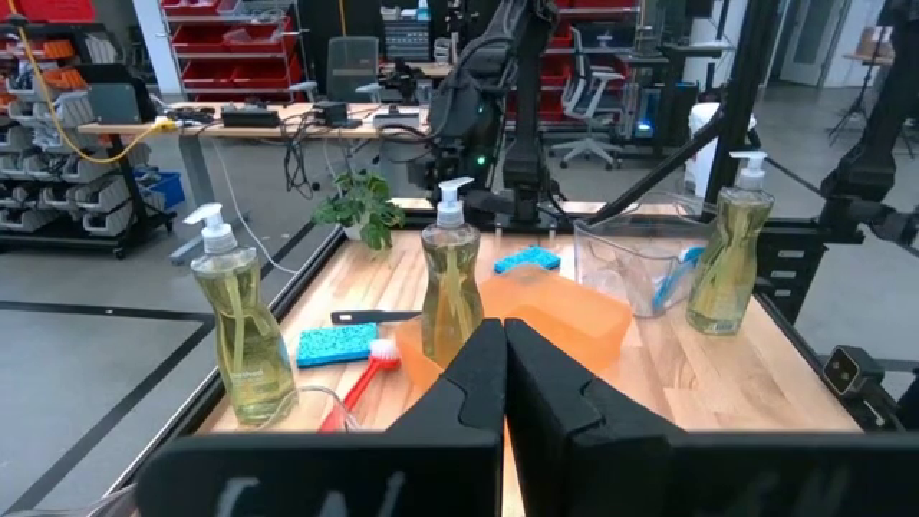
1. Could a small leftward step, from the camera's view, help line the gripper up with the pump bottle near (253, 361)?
yes
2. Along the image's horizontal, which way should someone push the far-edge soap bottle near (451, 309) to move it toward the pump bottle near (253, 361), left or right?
left
